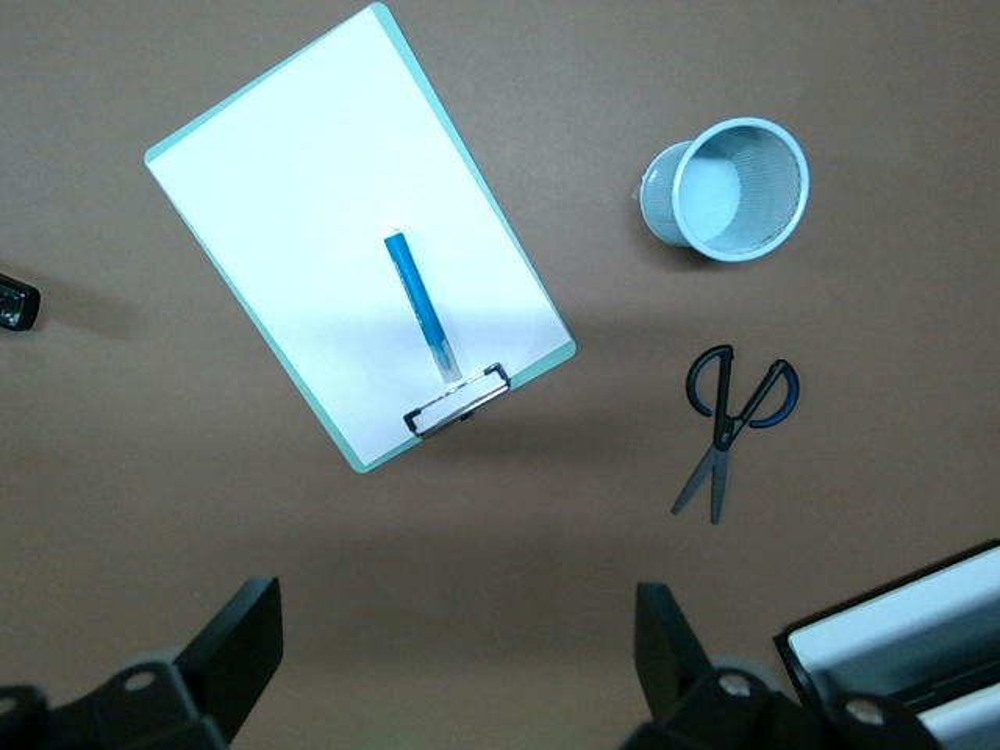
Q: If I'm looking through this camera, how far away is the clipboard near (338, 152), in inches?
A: 18.5 in.
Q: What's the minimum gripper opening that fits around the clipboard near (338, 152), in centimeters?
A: Looks like 22.1 cm.
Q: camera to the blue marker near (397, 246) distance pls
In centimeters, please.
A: It's roughly 47.5 cm from the lens.
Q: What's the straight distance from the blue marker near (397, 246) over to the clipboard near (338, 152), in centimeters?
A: roughly 8.6 cm
